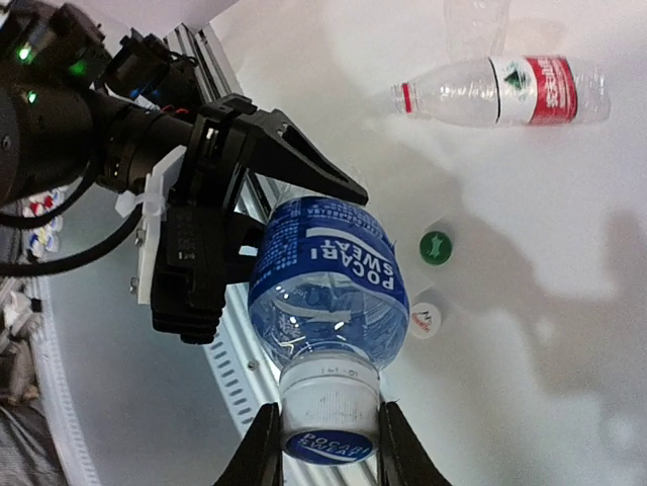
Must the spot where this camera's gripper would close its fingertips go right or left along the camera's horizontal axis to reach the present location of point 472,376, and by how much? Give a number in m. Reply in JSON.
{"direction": "right", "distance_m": 0.130}

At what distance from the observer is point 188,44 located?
50.8 centimetres

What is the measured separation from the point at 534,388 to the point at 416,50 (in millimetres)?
384

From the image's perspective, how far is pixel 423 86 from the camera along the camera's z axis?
11.81 inches

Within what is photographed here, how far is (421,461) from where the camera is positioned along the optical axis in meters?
0.06

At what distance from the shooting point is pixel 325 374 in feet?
0.30

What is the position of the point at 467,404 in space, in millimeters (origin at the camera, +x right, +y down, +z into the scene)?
(127, 145, 267)

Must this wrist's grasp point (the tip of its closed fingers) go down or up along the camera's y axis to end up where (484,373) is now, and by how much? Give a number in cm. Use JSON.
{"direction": "down", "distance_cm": 6.4}

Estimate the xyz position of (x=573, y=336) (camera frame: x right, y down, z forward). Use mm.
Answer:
(224, 85, 247)

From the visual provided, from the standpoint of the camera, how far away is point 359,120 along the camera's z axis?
36.2 centimetres

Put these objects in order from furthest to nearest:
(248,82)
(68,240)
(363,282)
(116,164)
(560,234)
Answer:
(68,240) > (248,82) > (560,234) > (116,164) > (363,282)

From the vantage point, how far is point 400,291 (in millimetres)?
128

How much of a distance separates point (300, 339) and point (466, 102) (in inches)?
10.82

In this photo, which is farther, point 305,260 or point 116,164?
point 116,164

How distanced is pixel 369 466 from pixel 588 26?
1.878 ft

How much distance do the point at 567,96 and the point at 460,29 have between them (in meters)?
0.12

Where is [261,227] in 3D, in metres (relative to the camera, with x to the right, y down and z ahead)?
(-0.044, -0.010, 0.237)

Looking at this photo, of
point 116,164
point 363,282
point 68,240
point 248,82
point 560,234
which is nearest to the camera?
point 363,282

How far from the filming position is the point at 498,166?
302mm

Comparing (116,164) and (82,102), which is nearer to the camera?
(82,102)

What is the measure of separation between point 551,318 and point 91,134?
1.199 ft

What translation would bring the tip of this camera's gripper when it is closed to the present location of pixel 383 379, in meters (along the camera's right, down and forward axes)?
(0.053, 0.073, 0.204)

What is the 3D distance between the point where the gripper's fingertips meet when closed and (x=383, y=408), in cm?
1.8

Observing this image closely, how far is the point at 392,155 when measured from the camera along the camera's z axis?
341mm

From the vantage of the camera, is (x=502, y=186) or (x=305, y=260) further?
(x=502, y=186)

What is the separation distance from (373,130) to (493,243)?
0.17m

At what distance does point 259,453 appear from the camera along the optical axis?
0.219 feet
